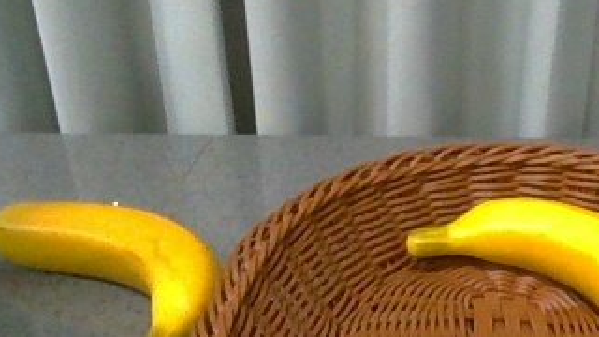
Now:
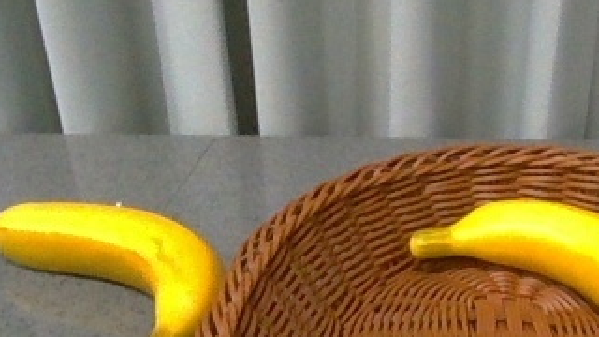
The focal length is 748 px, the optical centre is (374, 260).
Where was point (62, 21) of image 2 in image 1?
[59, 20]
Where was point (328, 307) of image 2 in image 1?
[325, 306]
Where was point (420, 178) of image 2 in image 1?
[417, 177]
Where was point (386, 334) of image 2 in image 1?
[383, 333]
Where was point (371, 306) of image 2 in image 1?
[368, 305]
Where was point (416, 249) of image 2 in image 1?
[413, 248]
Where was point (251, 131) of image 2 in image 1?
[249, 131]
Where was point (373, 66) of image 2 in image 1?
[371, 65]
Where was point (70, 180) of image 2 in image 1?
[67, 180]
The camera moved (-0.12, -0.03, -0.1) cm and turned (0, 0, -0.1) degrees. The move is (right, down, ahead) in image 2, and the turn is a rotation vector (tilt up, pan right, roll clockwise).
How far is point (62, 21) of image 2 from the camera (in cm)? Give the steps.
In image 1: (59, 20)
Lens distortion: small
Without the rotation = (59, 20) rotated by (0, 0, 0.1) degrees = (59, 19)
Shift in x = 59 - 62 = -3 px, too small to triangulate
Estimated depth ~ 60.7 cm
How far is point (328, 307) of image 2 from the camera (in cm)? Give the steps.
In image 1: (325, 306)
Lens distortion: small
Without the rotation = (325, 306) rotated by (0, 0, 0.1) degrees = (325, 306)
Shift in x = 325 - 328 = -3 px, too small to triangulate
Estimated depth ~ 36.8 cm
